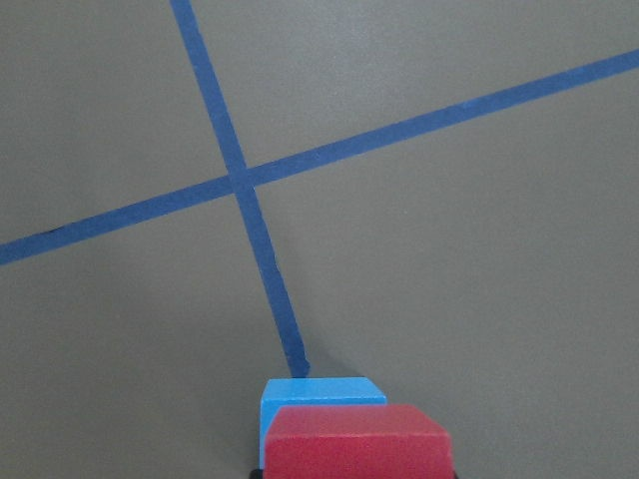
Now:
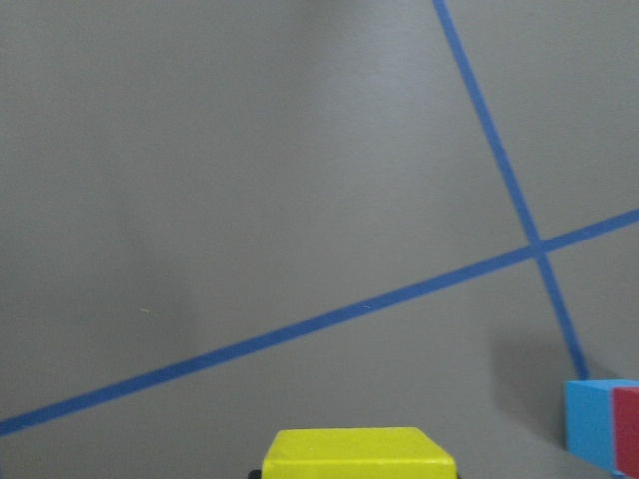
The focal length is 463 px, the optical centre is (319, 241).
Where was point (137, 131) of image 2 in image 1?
out of view
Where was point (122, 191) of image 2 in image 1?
out of view
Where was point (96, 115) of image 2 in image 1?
out of view
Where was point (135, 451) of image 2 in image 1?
out of view
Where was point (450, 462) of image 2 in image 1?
moved
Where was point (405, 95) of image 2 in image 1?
out of view
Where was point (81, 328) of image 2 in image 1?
out of view
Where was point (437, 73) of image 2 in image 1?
out of view
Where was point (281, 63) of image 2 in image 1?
out of view
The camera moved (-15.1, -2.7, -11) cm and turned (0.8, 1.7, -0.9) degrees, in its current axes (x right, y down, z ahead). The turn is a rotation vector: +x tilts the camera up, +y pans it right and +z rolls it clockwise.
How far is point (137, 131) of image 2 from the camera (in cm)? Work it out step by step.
In image 1: out of view, so can't triangulate
Depth by eye ≈ 34.0 cm
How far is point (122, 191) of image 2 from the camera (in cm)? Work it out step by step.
In image 1: out of view, so can't triangulate
Depth by eye ≈ 33.3 cm
